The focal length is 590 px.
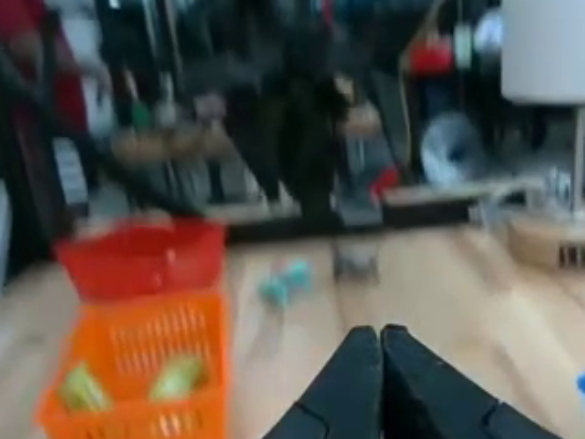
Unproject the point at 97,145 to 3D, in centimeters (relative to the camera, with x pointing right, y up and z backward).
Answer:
(-23.0, 8.7, -73.0)

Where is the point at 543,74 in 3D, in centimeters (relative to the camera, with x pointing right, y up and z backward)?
(23.3, 13.4, -54.1)

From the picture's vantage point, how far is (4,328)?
23.81 inches

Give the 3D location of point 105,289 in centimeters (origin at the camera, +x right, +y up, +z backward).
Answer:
(-19.4, -7.4, -62.6)

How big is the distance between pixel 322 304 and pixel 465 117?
313.6 cm

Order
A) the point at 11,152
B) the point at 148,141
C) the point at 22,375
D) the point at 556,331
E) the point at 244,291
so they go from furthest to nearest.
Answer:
the point at 148,141, the point at 11,152, the point at 244,291, the point at 22,375, the point at 556,331

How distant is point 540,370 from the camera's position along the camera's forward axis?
0.42 m

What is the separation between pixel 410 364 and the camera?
3.41 inches

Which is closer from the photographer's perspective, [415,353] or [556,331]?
[415,353]

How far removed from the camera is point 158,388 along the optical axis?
429 millimetres

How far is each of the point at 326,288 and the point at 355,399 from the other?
0.54 m

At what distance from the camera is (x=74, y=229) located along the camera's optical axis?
80.5 cm

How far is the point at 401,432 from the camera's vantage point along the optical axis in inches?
3.33

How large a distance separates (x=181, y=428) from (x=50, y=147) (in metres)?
0.51

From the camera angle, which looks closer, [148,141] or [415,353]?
[415,353]

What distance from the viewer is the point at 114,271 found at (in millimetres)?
606

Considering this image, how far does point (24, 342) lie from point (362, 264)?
13.45 inches

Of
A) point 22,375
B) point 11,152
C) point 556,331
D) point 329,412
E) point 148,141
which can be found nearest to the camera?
point 329,412

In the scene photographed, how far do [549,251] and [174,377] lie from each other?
15.25 inches

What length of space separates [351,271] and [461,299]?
0.426ft

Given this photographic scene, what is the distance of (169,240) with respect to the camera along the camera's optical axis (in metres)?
0.70

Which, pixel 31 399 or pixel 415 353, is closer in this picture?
pixel 415 353

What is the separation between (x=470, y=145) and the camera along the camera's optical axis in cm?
349.5
